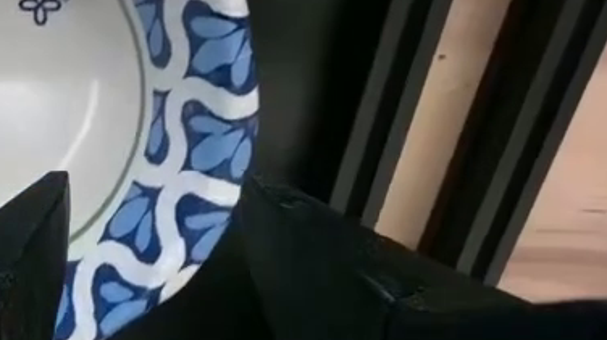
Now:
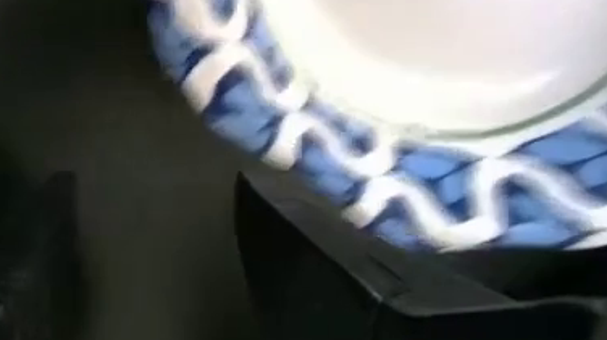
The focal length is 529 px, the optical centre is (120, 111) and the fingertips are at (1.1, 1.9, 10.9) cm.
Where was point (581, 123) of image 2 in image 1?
[132, 186]
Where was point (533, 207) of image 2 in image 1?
[116, 290]
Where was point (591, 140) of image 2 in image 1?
[141, 199]
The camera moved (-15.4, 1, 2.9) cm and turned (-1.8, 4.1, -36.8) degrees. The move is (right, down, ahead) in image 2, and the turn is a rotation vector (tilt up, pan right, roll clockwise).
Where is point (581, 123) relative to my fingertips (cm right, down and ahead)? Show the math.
In image 1: (132, 186)
Lens distortion: small
Corrected for the turn = (132, 186) rotated by (1.8, -4.1, 36.8) degrees = (54, 151)
Shift in x = 54 - 581 = -527 px
Pixels from centre = 54 - 120 = -66 px
Depth = (focal length × move right - pixels from centre × move ahead) / shift = (529 × (-15.4) - (-66) × 2.9) / (-527) = (-8146.6 - (-191.4)) / (-527) = -7955.2 / (-527) = 15.1 cm
Right of the camera ≈ 13.4 cm
Down from the camera ≈ 0.3 cm
From the fingertips = (right, down, depth) - fingertips = (13.4, 0.3, 15.1) - (1.1, 1.9, 10.9) = (12.3, -1.6, 4.2) cm
Would closing now pinch that exact spot? no
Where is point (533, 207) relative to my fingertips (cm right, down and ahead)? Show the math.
In image 1: (116, 290)
Lens distortion: small
Corrected for the turn = (116, 290) rotated by (1.8, -4.1, 36.8) degrees = (-21, 225)
Shift in x = -21 - 533 = -554 px
Pixels from centre = -21 - 120 = -141 px
Depth = (focal length × move right - pixels from centre × move ahead) / shift = (529 × (-15.4) - (-141) × 2.9) / (-554) = (-8146.6 - (-408.9)) / (-554) = -7737.7 / (-554) = 14.0 cm
Right of the camera ≈ 11.1 cm
Down from the camera ≈ 2.6 cm
From the fingertips = (right, down, depth) - fingertips = (11.1, 2.6, 14.0) - (1.1, 1.9, 10.9) = (10.0, 0.7, 3.1) cm
Would closing now pinch that exact spot? no
